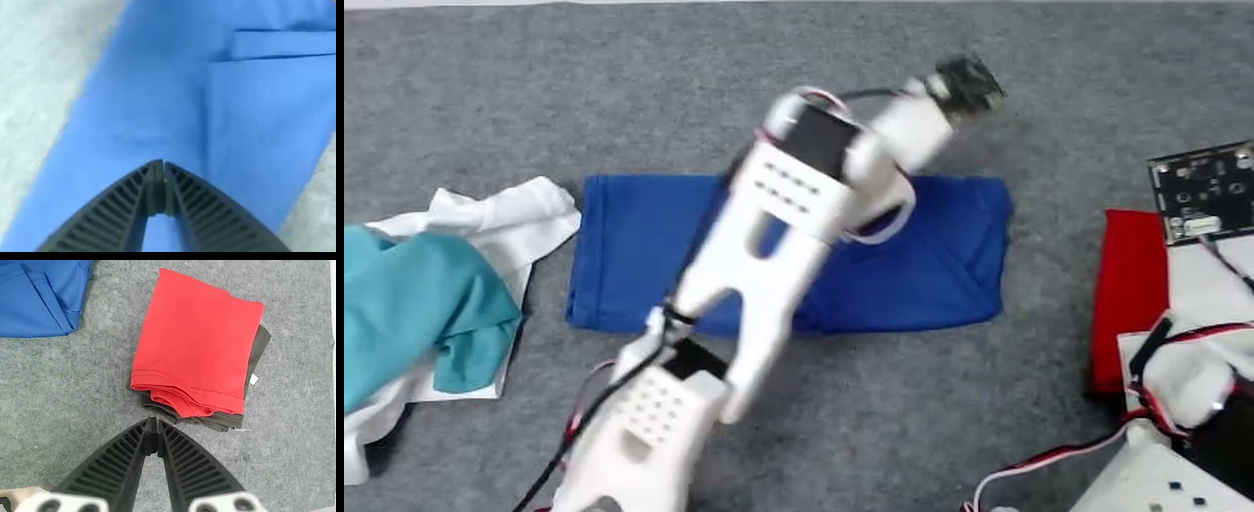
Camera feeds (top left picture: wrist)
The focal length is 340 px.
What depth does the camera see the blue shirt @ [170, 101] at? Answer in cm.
Approx. 21.2 cm
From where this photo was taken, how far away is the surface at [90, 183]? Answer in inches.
Approx. 9.1 in
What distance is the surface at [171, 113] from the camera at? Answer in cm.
Approx. 21.2 cm
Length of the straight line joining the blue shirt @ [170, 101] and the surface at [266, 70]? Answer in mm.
Approx. 60 mm
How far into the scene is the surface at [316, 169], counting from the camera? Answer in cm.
Approx. 20.1 cm
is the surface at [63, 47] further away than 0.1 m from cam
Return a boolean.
True
